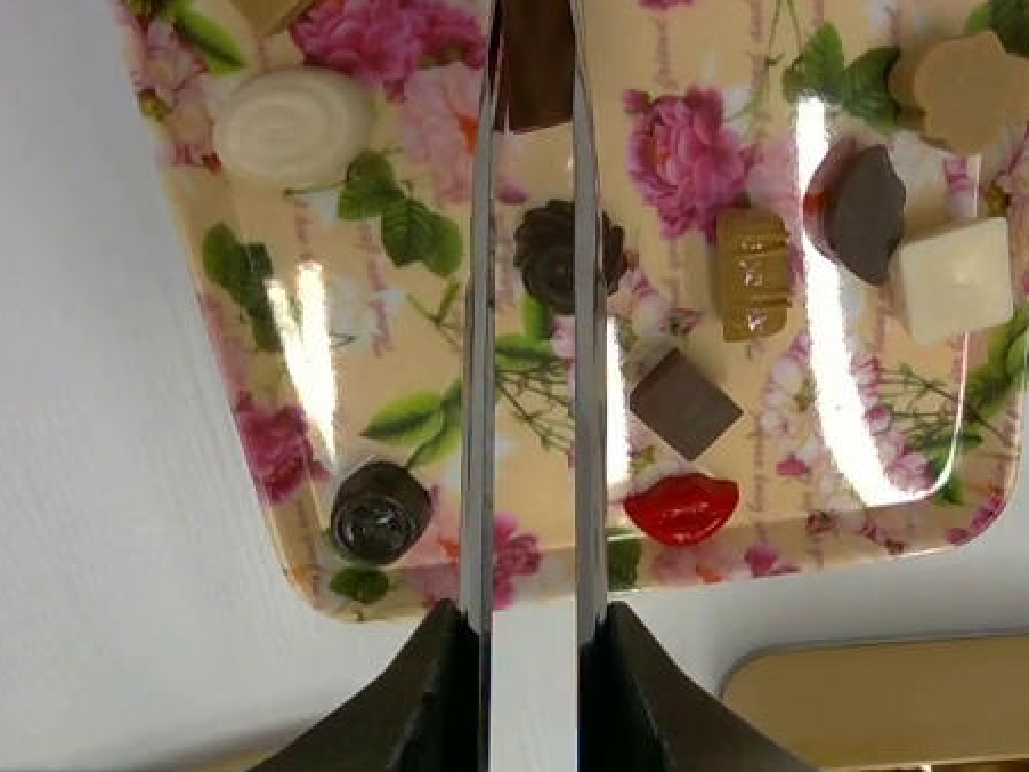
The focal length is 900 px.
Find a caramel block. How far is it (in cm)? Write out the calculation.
Pixel: (952, 87)
Edges: (942, 41), (979, 152)
Size in pixels = √((979 − 942)² + (152 − 41)²) = 117 px
True size ≈ 2.7 cm
Distance = focal length × true size / size in pixels = 900 × 2.7 / 117 = 20.8 cm
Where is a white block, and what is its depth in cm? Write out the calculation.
Pixel: (948, 270)
Edges: (892, 293), (1009, 269)
Size in pixels = √((1009 − 892)² + (293 − 269)²) = 119 px
True size ≈ 2.9 cm
Distance = focal length × true size / size in pixels = 900 × 2.9 / 119 = 21.9 cm
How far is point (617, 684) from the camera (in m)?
0.113
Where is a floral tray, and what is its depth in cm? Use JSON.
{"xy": [872, 446], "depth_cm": 26.2}
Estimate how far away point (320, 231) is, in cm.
23.2
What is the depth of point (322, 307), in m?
0.241
